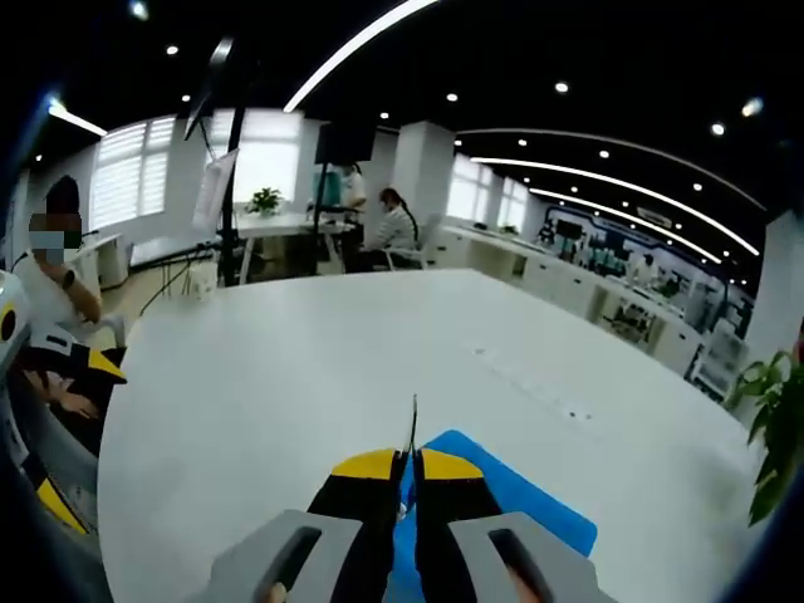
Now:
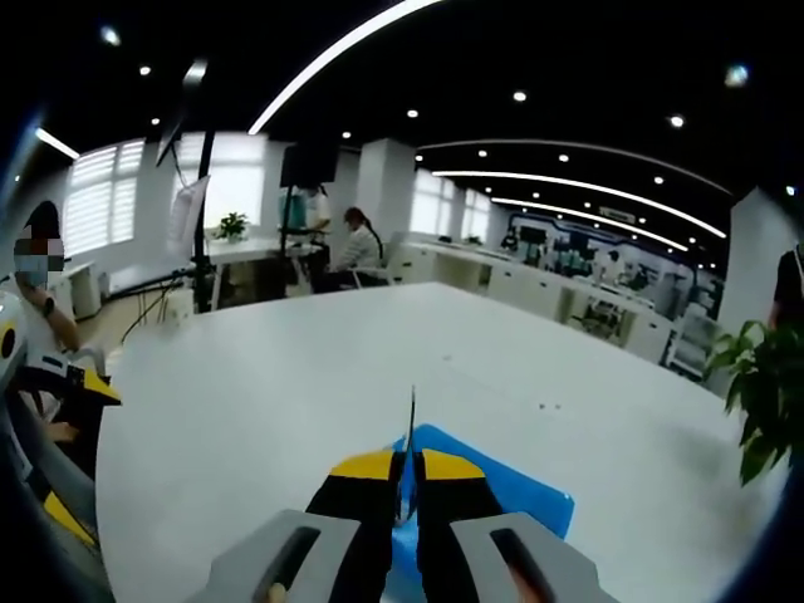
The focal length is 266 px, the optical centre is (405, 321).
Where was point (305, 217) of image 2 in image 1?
[340, 195]
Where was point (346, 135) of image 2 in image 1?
[384, 115]
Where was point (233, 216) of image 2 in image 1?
[266, 191]
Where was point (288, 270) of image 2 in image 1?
[320, 247]
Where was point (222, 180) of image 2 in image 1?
[257, 156]
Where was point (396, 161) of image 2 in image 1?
[435, 144]
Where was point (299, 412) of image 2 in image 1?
[316, 400]
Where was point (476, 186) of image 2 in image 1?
[515, 175]
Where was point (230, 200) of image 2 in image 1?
[264, 175]
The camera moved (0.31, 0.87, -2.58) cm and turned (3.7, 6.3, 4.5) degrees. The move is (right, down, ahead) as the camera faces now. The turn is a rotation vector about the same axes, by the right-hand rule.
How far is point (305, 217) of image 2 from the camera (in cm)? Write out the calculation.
In image 1: (340, 195)
Lens distortion: too large to triangulate
Depth: about 162.2 cm
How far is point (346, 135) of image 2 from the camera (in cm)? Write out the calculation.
In image 1: (384, 115)
Lens distortion: too large to triangulate
Depth: about 365.5 cm
